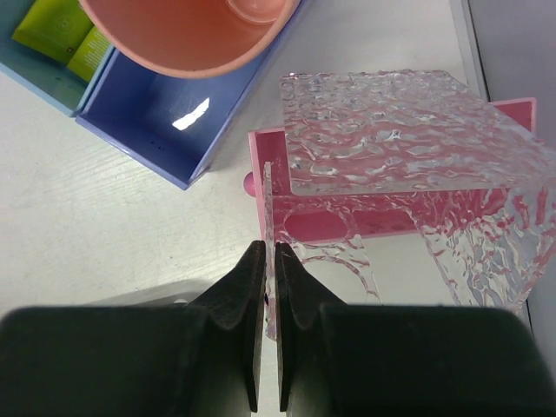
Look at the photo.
From where this photo was taken, how far away is the blue bin @ <148, 131>? 261 millimeters
Camera distance of the surface at <517, 29>? 251 millimeters
The surface at <118, 120> or the surface at <48, 201>, which one's closer? the surface at <118, 120>
I'm trying to tell which is farther from the camera, the surface at <449, 19> or the surface at <501, 102>. the surface at <449, 19>
Along the viewing direction, how far away is the surface at <271, 17>? 230 millimeters
How far is the surface at <517, 29> to the blue bin @ <148, 131>? 287 millimeters
What is the distance between the camera and the surface at <454, 54>? 258 millimeters
Find the real distance, not the image one, between the surface at <271, 17> and the surface at <48, 201>. 231 millimeters
